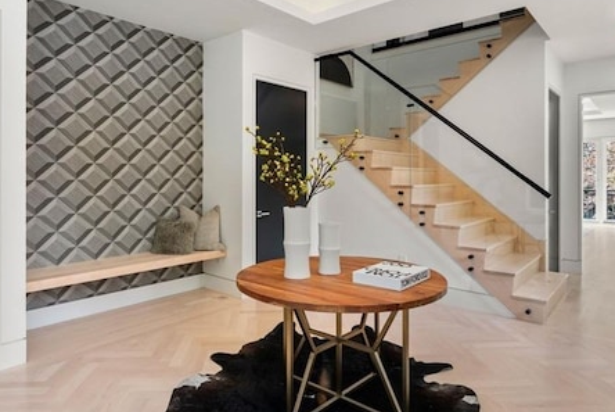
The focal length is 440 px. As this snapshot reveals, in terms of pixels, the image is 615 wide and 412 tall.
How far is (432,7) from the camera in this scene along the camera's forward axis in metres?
3.94

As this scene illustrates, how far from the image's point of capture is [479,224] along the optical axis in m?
4.49

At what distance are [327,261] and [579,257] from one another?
4932 mm

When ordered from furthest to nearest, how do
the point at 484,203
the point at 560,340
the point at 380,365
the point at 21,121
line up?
the point at 484,203, the point at 560,340, the point at 21,121, the point at 380,365

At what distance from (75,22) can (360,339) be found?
3.69 m

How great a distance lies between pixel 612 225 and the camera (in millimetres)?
12052

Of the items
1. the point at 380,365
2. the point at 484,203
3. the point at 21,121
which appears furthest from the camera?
the point at 484,203

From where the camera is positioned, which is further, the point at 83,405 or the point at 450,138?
the point at 450,138

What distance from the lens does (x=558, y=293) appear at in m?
4.58

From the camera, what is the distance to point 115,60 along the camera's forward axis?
4163mm

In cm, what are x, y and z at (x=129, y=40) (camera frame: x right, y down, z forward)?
(-178, -165, 428)

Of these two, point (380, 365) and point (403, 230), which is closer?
point (380, 365)

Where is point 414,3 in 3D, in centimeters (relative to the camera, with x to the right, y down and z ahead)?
(94, -178, 384)

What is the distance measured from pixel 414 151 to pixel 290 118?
1.49 m

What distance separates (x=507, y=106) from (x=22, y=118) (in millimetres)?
4752

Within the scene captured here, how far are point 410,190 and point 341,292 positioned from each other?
2.90m

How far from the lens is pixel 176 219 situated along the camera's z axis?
4.67 m

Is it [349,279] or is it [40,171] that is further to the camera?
[40,171]

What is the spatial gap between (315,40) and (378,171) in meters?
1.66

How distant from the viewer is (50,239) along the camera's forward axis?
3.78 metres

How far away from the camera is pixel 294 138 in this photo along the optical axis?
5.24 m

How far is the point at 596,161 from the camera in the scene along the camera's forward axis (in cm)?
1270

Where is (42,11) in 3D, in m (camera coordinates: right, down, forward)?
(-2.27, -1.66, 3.64)
